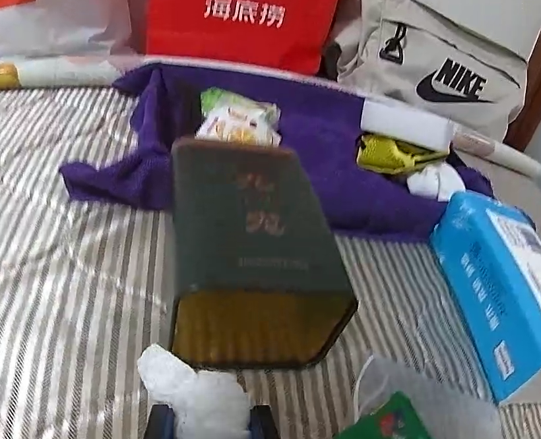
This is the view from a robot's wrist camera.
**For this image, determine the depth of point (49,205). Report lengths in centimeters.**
25.3 cm

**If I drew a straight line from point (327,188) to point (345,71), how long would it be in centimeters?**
34.7 cm

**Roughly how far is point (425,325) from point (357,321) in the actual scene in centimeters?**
5.6 cm

